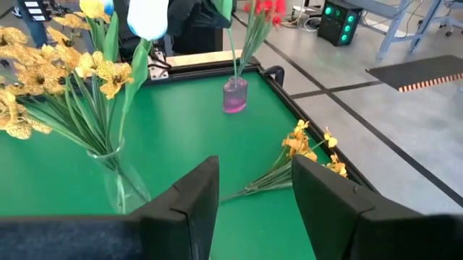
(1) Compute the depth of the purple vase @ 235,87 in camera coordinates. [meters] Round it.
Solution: The depth is 0.55 meters.
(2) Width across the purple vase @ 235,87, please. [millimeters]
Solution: Just about 55 millimeters.
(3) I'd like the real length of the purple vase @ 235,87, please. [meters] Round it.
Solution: It comes to about 0.08 meters.
